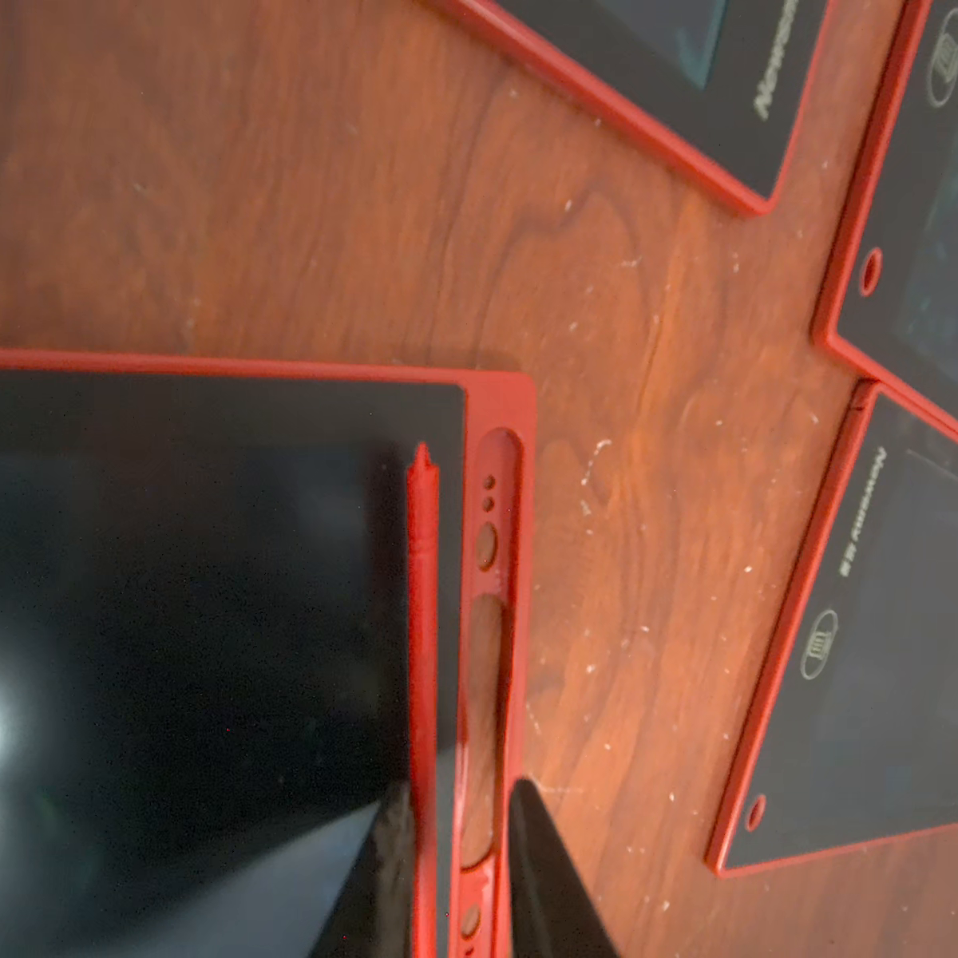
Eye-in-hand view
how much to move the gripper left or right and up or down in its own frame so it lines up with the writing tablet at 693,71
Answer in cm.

right by 4.1 cm; up by 10.8 cm

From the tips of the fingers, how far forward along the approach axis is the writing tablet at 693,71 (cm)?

roughly 5.5 cm

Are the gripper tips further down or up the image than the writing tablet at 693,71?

down

